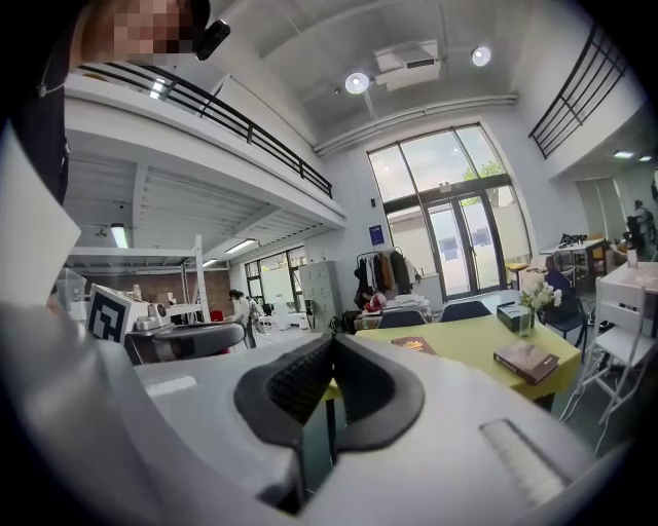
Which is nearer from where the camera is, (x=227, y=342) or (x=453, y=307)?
(x=227, y=342)

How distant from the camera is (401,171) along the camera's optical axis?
3.616m

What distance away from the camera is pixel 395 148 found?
3.663m

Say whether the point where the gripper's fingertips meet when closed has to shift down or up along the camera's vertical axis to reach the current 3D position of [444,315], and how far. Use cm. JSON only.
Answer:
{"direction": "down", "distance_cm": 37.0}

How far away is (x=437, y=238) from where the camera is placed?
3.316 meters

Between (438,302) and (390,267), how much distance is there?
4.239ft

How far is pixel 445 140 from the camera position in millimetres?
3064

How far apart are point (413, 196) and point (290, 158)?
2.977 m

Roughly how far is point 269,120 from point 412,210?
12.538ft

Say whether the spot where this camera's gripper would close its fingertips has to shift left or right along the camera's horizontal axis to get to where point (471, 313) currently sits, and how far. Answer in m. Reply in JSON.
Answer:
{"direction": "right", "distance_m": 0.983}

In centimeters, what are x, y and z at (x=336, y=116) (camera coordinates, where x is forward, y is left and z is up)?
(356.9, -8.7, 410.2)

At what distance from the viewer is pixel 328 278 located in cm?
366.1

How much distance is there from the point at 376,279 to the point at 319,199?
198.8cm

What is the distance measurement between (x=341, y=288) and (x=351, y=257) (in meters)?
0.838

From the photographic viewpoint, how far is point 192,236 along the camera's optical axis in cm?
286.3

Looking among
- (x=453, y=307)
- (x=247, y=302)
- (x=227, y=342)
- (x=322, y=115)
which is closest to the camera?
(x=227, y=342)

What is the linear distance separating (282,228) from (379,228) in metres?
2.457

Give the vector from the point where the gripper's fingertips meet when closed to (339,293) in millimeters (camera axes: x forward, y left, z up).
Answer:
(3848, -166, -866)

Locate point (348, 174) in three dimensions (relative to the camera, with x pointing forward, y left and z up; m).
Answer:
(3.958, -0.395, 2.314)

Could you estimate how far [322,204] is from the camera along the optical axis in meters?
3.021

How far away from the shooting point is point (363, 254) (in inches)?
139.63

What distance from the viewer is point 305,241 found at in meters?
4.464

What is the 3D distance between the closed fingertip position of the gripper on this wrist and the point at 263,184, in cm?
205.2

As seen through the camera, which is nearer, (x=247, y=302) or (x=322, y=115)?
(x=247, y=302)

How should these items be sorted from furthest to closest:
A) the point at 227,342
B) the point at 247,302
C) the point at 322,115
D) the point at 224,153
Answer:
the point at 322,115 → the point at 247,302 → the point at 224,153 → the point at 227,342

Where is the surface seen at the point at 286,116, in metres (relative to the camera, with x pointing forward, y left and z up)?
(2.762, 1.095, 3.275)

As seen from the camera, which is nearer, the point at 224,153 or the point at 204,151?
the point at 204,151
